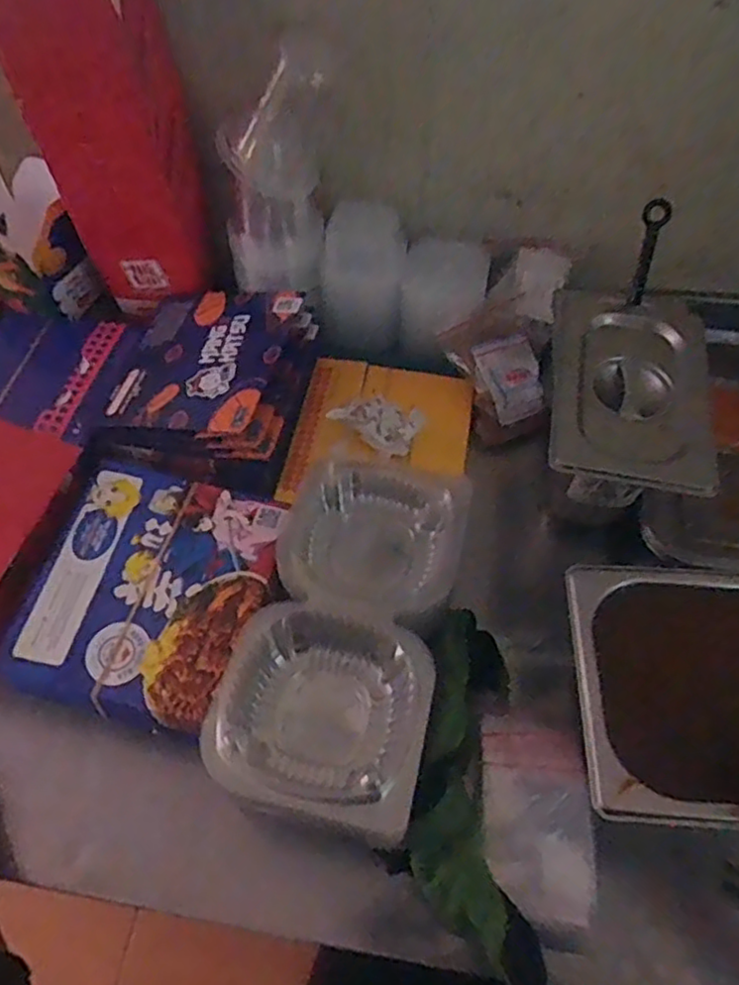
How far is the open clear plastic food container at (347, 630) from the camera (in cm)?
45.6
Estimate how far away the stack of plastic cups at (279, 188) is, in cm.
59.9
